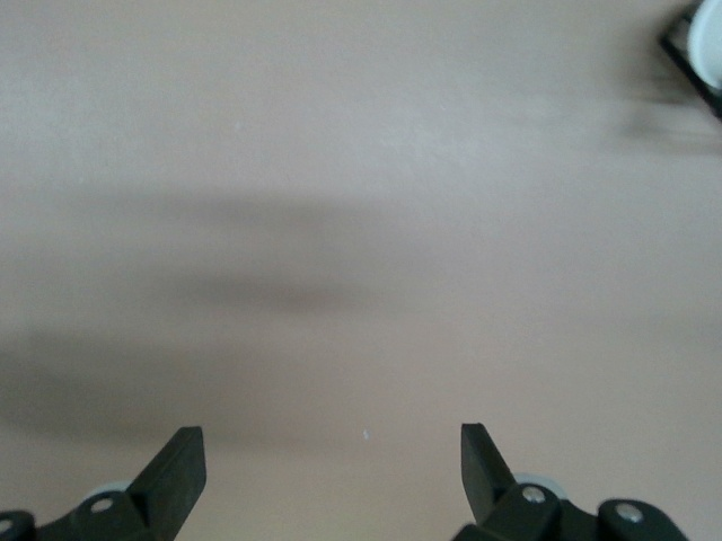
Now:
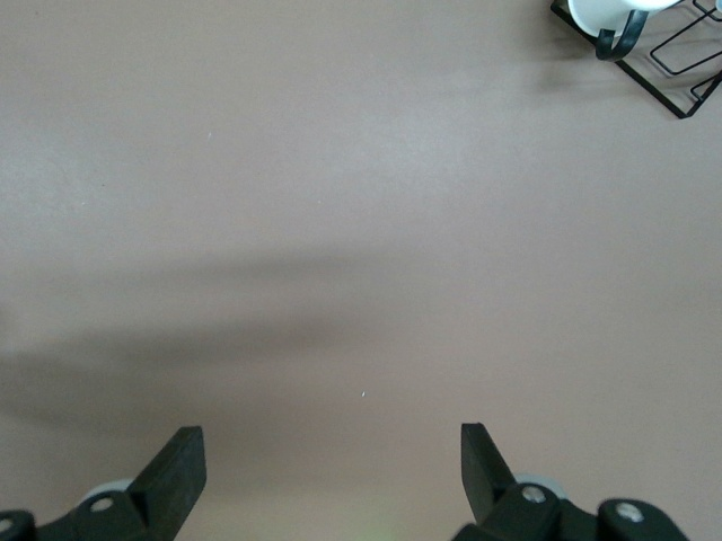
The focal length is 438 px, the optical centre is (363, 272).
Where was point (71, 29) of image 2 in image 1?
out of view
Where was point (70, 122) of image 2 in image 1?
[74, 81]
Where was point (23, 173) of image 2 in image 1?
[11, 131]
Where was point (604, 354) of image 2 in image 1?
[630, 429]
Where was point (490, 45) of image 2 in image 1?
[578, 72]
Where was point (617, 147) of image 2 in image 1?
[696, 211]
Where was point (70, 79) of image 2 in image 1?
[80, 30]
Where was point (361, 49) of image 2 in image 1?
[429, 51]
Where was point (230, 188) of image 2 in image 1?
[251, 188]
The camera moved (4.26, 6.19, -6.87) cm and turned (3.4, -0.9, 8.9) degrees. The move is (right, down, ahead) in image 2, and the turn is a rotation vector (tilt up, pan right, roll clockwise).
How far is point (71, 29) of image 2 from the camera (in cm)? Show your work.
Same point in image 1: out of view, so can't triangulate
Depth ≈ 51.4 cm
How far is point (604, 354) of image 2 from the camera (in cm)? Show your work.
Same point in image 1: (630, 429)
Lens distortion: small
Corrected for the turn = (630, 429) rotated by (-3.4, 0.9, -8.9) degrees = (669, 415)
Parallax in x = 669 − 604 = 65 px
Pixels from centre = 669 − 363 = 306 px
Depth = (focal length × move right − pixels from centre × move ahead) / parallax = (438 × 4.26 − 306 × (-6.87)) / 65 = (1865.88 − (-2102.22)) / 65 = 3968.1 / 65 = 61.0 cm
